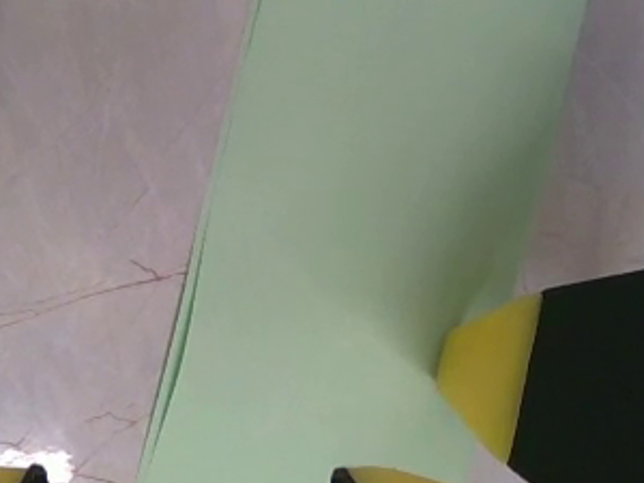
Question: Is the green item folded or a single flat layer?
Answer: It looks folded, with layered edges showing along its left side.

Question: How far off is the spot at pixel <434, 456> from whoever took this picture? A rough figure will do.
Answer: approximately 24 cm

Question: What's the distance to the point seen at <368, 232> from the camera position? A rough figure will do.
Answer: approximately 20 cm

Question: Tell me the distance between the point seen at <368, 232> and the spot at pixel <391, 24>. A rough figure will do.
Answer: approximately 5 cm

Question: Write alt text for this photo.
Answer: A pale green, paper-like strip lies on a glossy, veined pinkish-grey surface beside a yellow and black object.

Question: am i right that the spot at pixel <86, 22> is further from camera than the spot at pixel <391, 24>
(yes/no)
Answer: no

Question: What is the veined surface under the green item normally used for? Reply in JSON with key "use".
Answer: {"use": "covering a floor or countertop"}

